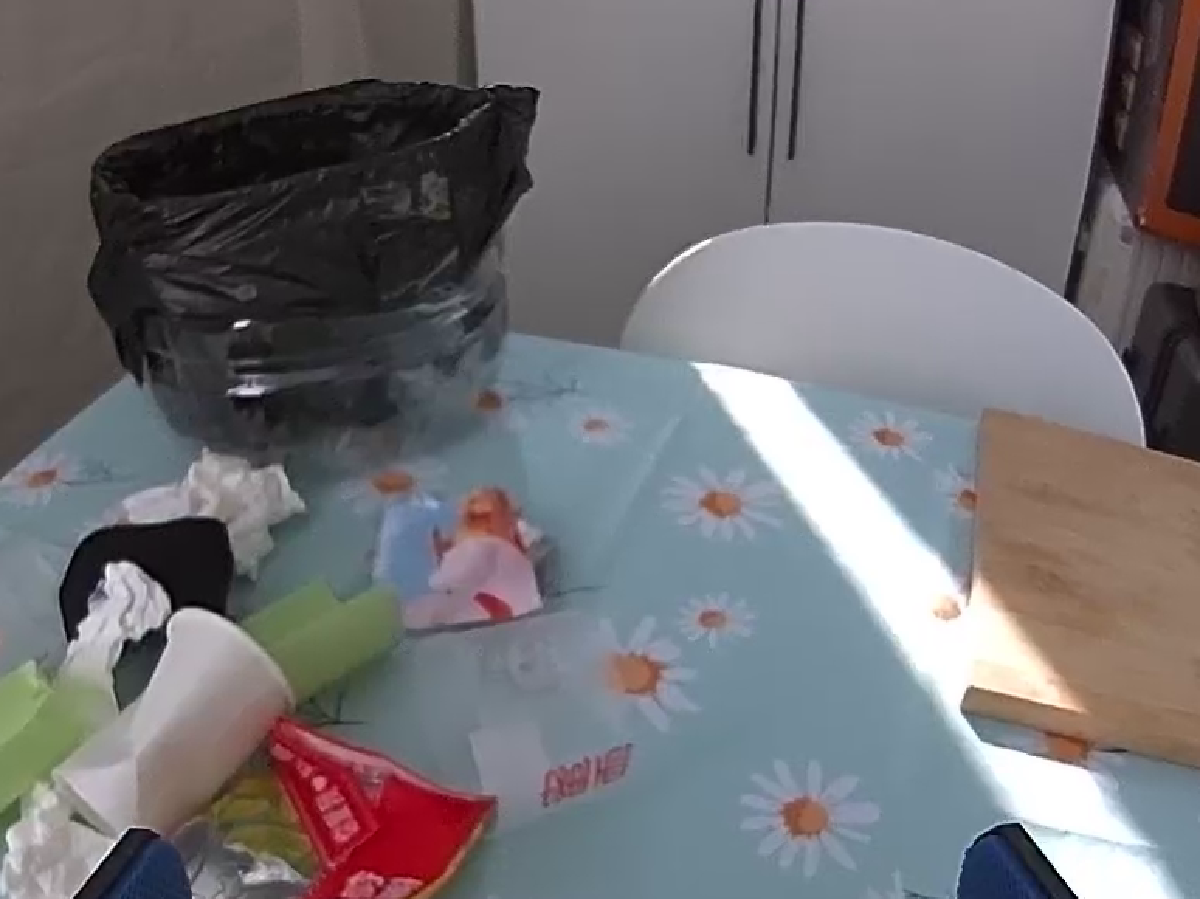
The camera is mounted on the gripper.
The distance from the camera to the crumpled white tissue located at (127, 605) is 38.7 cm.
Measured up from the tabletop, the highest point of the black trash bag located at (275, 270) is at 18.6 cm.
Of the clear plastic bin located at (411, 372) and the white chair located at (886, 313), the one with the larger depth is the white chair.
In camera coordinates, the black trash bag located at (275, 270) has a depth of 42.2 cm.
